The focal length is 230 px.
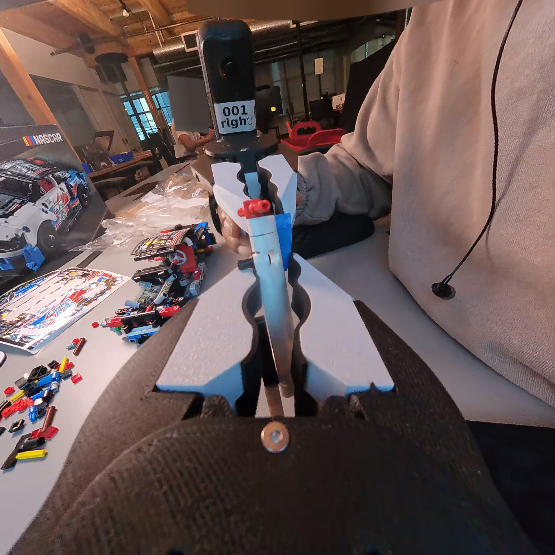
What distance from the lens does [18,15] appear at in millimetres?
3474

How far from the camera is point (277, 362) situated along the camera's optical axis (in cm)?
12.7

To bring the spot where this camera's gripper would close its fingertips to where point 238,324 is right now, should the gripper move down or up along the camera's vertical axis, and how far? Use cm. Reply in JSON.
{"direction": "down", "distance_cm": 3.1}

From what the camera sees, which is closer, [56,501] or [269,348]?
[56,501]

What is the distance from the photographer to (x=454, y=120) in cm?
18.6

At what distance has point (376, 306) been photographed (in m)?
0.250

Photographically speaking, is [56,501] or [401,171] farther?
[401,171]

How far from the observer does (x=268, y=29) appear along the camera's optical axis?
4.632 m

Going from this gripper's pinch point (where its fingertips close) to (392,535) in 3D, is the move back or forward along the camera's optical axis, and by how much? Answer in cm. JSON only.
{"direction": "back", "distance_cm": 11.4}

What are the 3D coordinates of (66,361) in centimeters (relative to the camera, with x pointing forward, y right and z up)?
(26.6, -24.1, -9.6)

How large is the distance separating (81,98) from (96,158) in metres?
3.204

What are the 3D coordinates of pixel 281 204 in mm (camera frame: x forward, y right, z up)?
(159, 2, 50)

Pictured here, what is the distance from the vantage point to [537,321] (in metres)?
0.140

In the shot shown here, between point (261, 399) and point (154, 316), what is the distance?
0.151 meters

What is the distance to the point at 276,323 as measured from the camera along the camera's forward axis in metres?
0.123

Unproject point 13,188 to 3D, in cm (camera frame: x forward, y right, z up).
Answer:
(44.8, -50.8, 17.1)

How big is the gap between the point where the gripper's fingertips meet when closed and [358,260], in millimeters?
208

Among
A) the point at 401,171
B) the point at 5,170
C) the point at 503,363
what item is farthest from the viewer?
the point at 5,170

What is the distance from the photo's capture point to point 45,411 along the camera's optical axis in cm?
21.7

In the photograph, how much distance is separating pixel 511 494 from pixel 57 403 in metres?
0.342

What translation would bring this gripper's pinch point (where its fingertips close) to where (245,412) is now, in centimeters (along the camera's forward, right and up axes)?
(2.9, -2.5, -12.0)

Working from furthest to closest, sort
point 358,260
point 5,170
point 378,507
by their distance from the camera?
point 5,170
point 358,260
point 378,507

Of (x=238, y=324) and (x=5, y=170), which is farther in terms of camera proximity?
(x=5, y=170)

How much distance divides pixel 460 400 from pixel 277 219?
178mm

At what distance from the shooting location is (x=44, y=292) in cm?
37.9

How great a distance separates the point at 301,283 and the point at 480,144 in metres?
0.175

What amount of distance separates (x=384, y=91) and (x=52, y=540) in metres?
0.410
